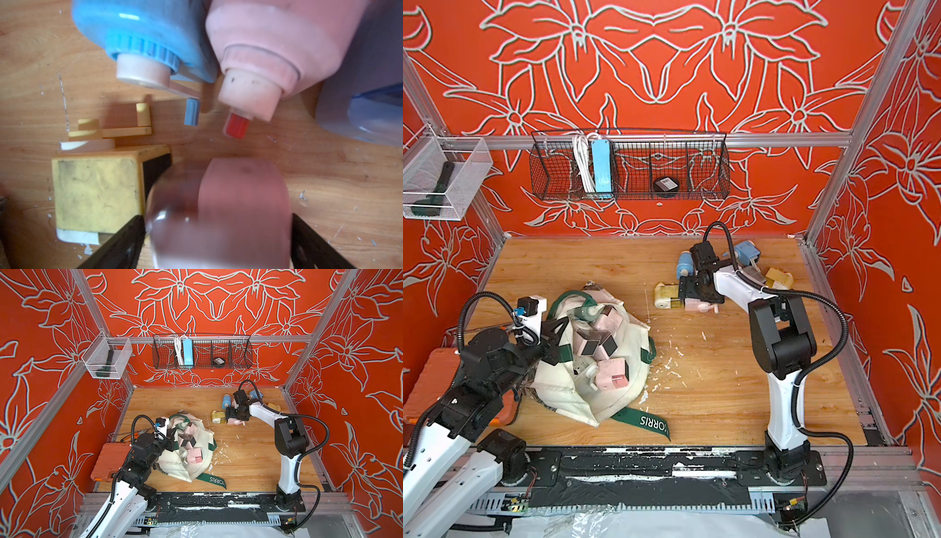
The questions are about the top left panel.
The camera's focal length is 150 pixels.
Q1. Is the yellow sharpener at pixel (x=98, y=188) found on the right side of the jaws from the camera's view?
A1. no

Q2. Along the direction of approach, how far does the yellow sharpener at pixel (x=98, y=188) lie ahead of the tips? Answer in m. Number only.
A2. 0.012

